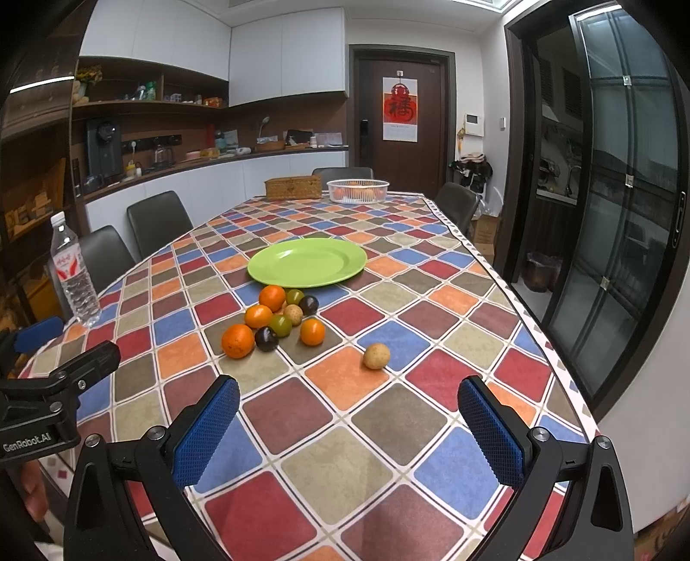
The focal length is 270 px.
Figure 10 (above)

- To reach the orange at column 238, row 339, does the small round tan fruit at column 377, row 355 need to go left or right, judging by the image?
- left
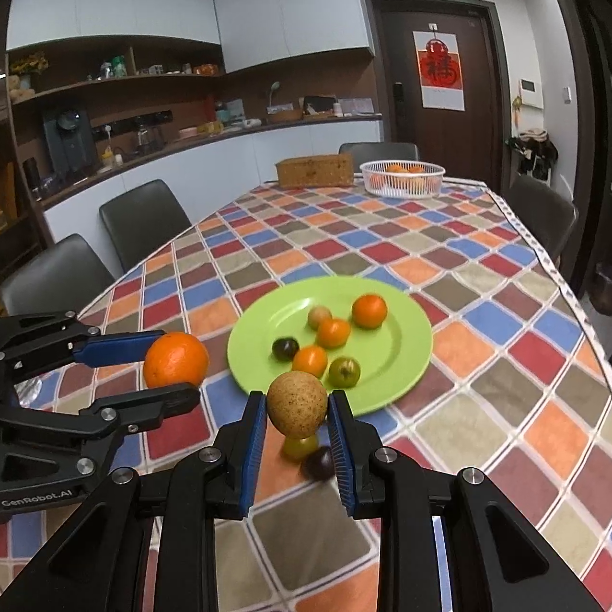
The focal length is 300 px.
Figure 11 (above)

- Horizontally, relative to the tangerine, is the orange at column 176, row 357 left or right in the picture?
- left
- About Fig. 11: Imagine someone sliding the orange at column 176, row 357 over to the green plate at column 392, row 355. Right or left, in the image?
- right
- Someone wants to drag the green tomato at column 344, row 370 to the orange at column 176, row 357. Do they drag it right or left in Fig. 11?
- left
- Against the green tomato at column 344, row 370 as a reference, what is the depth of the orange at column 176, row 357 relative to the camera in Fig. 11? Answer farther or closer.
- closer
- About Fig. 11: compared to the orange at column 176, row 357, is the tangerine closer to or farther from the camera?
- farther
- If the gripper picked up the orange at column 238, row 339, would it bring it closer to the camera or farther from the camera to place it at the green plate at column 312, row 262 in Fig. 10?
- farther
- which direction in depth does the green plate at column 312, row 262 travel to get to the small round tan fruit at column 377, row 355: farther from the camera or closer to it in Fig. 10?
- closer
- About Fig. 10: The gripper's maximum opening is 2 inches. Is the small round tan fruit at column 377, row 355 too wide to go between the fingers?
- no
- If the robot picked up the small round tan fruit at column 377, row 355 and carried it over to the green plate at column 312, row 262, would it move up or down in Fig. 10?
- up
